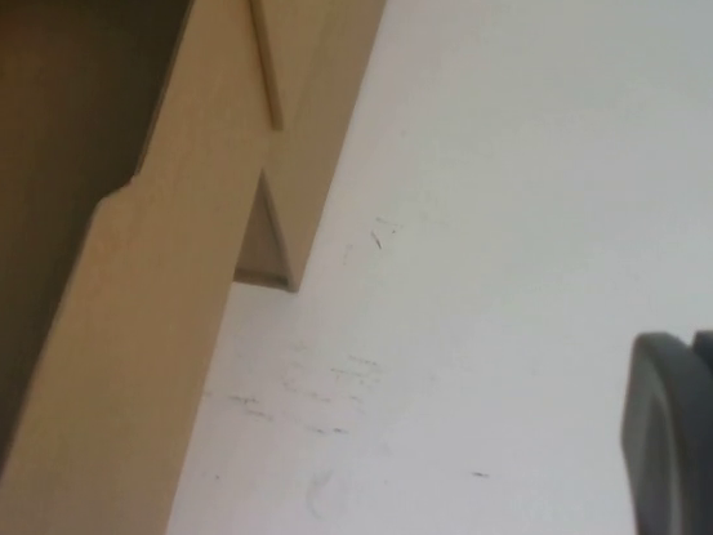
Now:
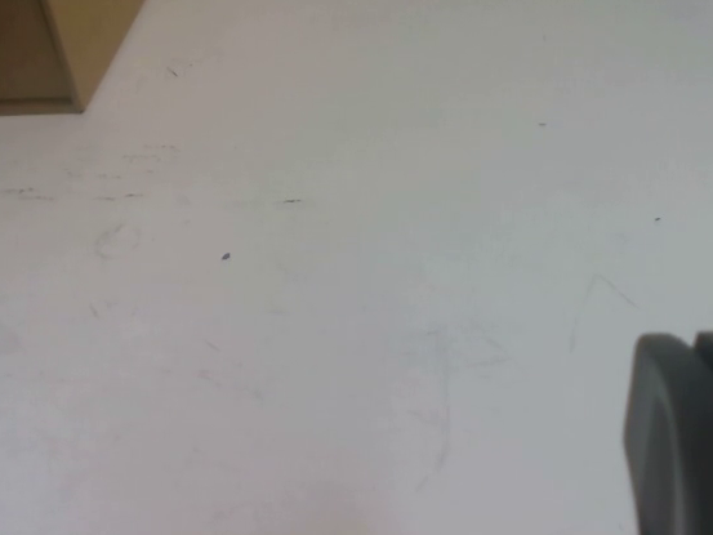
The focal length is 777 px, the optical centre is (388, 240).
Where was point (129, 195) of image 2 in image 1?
[336, 429]
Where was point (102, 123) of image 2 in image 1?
[313, 312]
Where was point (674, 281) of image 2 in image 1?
out of view
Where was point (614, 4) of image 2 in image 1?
out of view
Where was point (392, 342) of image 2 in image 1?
out of view
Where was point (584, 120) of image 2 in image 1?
out of view
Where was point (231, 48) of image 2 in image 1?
[433, 212]
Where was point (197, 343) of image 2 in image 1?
out of view
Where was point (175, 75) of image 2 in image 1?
[379, 247]
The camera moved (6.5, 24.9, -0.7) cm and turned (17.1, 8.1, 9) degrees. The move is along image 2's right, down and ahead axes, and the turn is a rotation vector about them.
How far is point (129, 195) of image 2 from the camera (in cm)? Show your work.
Match in image 1: (336, 429)
Lens distortion: small
Without the rotation = (336, 429) rotated by (-17.1, -8.1, -9) degrees = (264, 725)
Parallax in y = 725 - 195 = 530 px
Pixels from centre = 725 - 240 = 485 px
Depth = (focal length · move down - pixels from centre · move ahead) / parallax = (777 · 24.9 - 485 · (-0.7)) / 530 = (19347.3 - (-339.5)) / 530 = 19686.8 / 530 = 37.1 cm
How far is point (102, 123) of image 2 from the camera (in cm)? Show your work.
Match in image 1: (313, 312)
Lens distortion: small
Without the rotation = (313, 312) rotated by (-17.1, -8.1, -9) degrees = (222, 586)
Parallax in y = 586 - 123 = 463 px
Pixels from centre = 586 - 240 = 346 px
Depth = (focal length · move down - pixels from centre · move ahead) / parallax = (777 · 24.9 - 346 · (-0.7)) / 463 = (19347.3 - (-242.2)) / 463 = 19589.5 / 463 = 42.3 cm
